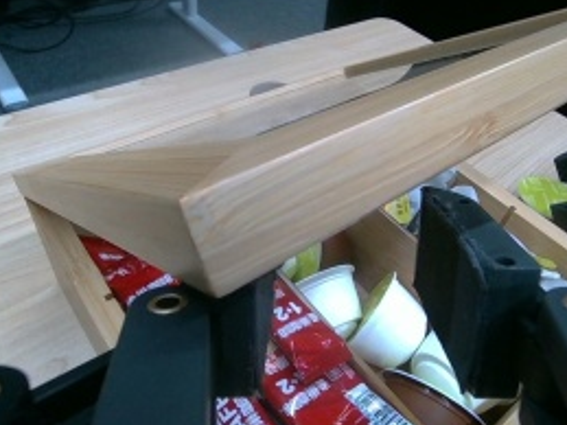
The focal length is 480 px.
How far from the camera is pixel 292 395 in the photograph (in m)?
0.18

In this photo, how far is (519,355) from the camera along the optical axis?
0.07 meters

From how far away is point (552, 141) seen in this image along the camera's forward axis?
0.45 m

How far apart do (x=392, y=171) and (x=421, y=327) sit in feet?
0.60

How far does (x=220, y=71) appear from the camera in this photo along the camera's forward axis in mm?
474

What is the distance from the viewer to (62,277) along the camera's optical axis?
0.25 metres

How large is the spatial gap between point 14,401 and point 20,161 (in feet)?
1.15

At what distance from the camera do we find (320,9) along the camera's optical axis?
2.18m

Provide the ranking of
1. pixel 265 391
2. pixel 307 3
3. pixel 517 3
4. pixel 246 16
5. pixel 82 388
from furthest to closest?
pixel 307 3 > pixel 246 16 > pixel 517 3 > pixel 265 391 > pixel 82 388

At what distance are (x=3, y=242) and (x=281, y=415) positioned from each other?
0.23m

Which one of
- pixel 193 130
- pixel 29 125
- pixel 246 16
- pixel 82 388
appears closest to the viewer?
pixel 82 388

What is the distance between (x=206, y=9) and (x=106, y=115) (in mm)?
1844

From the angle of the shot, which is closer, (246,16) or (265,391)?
(265,391)

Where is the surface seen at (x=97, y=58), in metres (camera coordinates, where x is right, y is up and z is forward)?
(-0.661, 0.550, 1.694)

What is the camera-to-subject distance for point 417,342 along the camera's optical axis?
239 millimetres

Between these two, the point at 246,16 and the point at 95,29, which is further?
the point at 246,16

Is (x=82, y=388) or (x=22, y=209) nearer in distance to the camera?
(x=82, y=388)

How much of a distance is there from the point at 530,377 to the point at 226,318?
1.86 inches

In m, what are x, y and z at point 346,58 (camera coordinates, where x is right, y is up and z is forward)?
(0.071, 0.172, 0.521)

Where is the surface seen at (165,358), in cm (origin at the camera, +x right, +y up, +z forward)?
(-1.5, -1.8, 6.1)

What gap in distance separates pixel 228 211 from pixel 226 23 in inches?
82.80

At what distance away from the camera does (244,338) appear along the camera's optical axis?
0.07m

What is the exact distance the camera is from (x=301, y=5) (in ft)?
7.18
